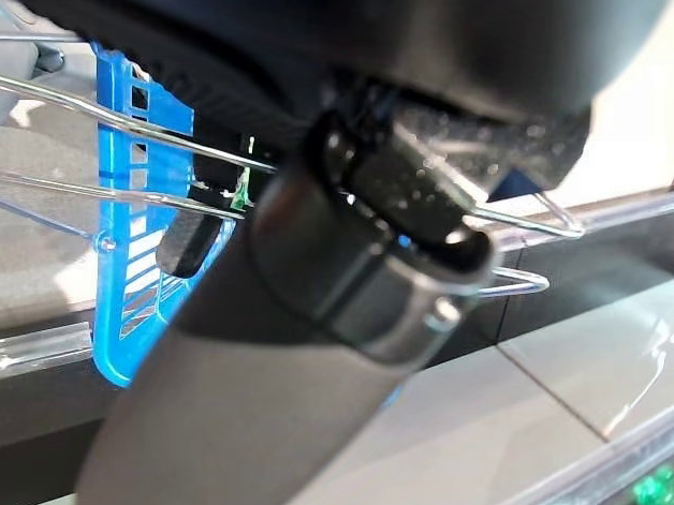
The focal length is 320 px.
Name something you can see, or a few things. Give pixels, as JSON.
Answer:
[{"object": "wire handle", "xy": [127, 127]}]

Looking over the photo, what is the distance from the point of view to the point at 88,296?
1.762 ft

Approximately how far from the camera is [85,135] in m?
0.448

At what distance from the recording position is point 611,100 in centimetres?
71.5

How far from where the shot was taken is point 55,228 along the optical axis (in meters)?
0.480

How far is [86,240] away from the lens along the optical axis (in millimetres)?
501
